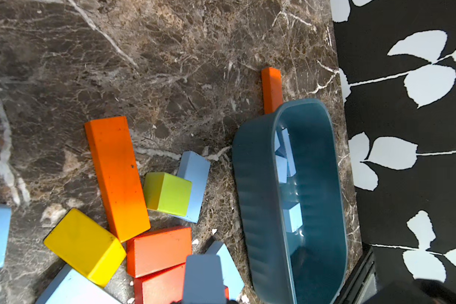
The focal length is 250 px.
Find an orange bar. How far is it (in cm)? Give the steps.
Location: (108, 133)
Opposite edges: (104, 119), (131, 237)
Span in the image = sqrt((131 - 104)^2 + (237 - 119)^2) = 121 px
True span ≈ 8.7 cm
Depth = focal length * true span / span in the image = 250 * 8.7 / 121 = 18.0 cm
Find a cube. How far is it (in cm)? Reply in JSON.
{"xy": [74, 301], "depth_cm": 16.6}
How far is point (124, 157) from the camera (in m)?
0.195
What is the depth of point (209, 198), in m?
0.276
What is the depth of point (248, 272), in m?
0.317
